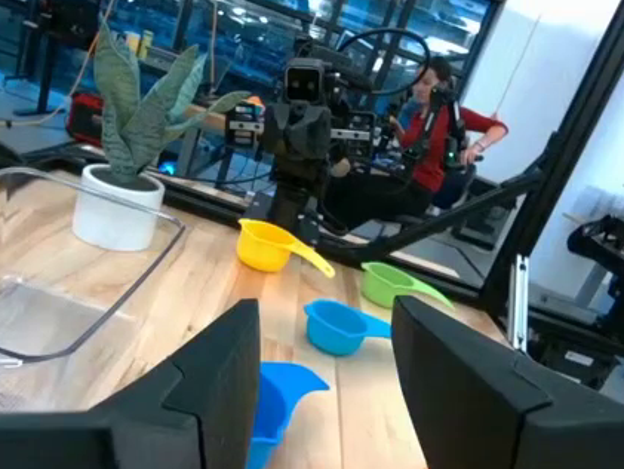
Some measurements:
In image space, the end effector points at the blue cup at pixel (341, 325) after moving down.
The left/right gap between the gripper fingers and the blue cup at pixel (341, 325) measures 54 millimetres right.
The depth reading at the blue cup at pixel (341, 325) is 526 millimetres.
